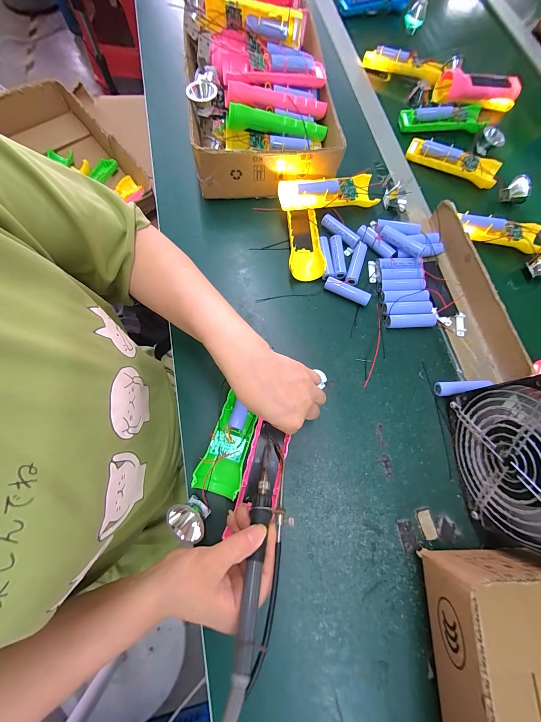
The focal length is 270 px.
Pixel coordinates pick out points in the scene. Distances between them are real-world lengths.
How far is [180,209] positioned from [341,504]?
478 millimetres

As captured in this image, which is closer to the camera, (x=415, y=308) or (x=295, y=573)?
(x=295, y=573)

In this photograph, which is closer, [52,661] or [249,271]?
[52,661]

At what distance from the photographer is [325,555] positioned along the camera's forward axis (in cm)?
29.6

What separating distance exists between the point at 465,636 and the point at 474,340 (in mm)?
319

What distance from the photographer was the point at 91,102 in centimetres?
71.8

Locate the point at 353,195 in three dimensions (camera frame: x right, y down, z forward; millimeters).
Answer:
(126, -251, 410)

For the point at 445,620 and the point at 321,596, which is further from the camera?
the point at 321,596

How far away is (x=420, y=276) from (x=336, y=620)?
1.419ft

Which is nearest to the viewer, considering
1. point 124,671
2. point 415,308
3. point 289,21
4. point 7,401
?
point 7,401

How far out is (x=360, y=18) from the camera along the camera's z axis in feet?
2.044

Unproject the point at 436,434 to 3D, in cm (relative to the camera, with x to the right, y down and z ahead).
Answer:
(20.9, 9.3, 34.0)

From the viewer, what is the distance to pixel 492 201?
472 mm

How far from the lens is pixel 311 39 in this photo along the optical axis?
0.496 m

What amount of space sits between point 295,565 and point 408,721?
0.167 metres

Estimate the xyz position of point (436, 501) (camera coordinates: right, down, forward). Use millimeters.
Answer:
(195, 166, 317)

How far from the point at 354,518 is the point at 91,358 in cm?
31.0

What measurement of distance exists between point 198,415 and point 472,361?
36.7cm

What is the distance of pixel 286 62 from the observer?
40.5 cm

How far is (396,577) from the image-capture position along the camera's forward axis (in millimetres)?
293

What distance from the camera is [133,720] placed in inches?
29.68

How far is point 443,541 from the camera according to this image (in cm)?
30.3

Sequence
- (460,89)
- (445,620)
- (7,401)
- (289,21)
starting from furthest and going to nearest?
(460,89)
(289,21)
(445,620)
(7,401)
